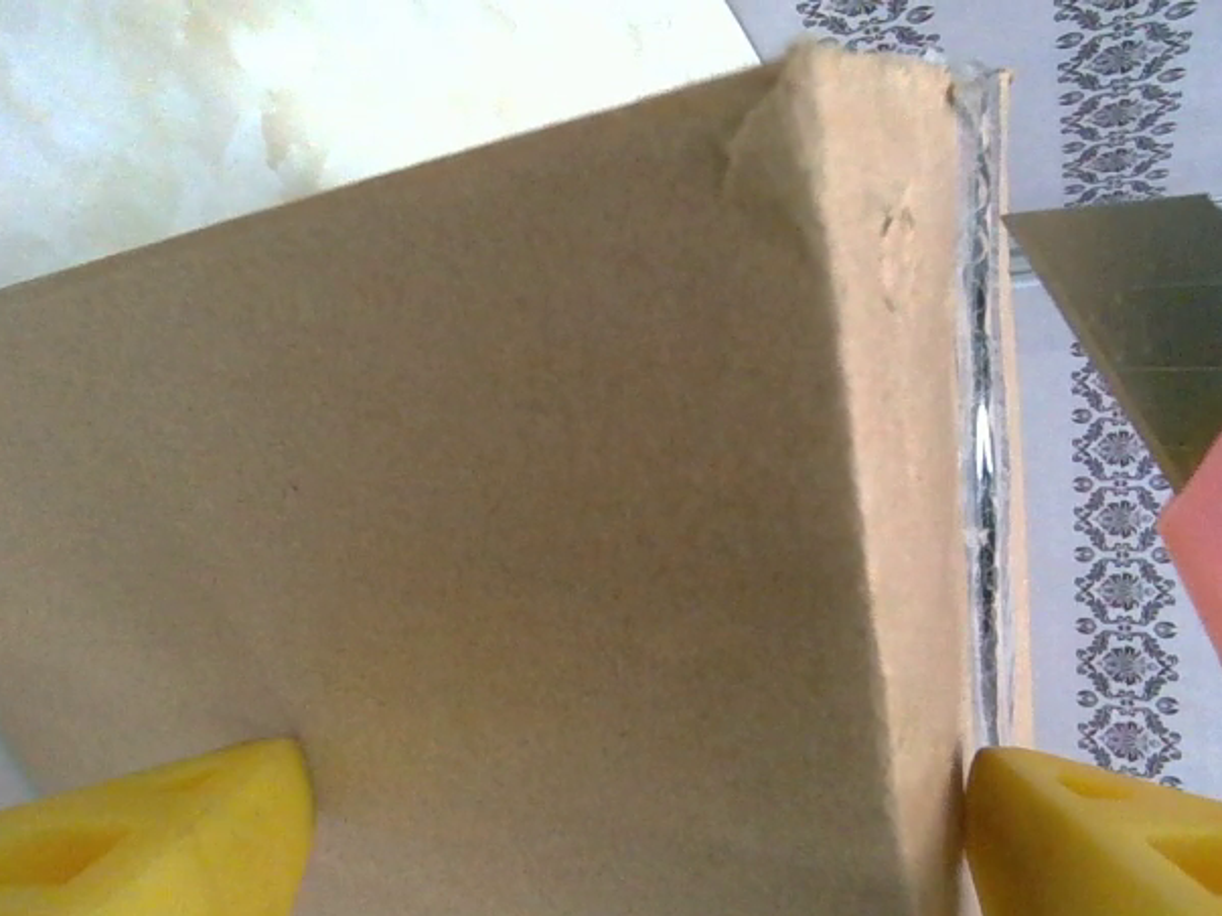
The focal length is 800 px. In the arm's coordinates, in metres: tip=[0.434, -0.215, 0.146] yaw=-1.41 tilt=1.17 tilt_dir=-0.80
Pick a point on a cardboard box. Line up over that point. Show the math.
Cardboard box: pixel (513, 475)
Going straight down, the gripper lands at: (635, 784)
Error right in the picture ≈ -0.033 m
Error up in the picture ≈ 0.033 m
Picture right, in the arm's axes = (cos(yaw), sin(yaw)) = (cos(-1.41), sin(-1.41)) = (0.160, -0.987)
Picture up, in the arm's axes = (-sin(yaw), cos(yaw)) = (0.987, 0.160)
Move = error right × picture right + error up × picture up = -0.033 × (0.160, -0.987) + 0.033 × (0.987, 0.160) = (0.027, 0.038) m
New position = tip + move = (0.434, -0.215) + (0.027, 0.038) = (0.461, -0.177) m
Length of the move = √(0.027² + 0.038²) = 0.047 m
Already lined up (within 0.02 m)? 0.047 ≥ 0.02, so no
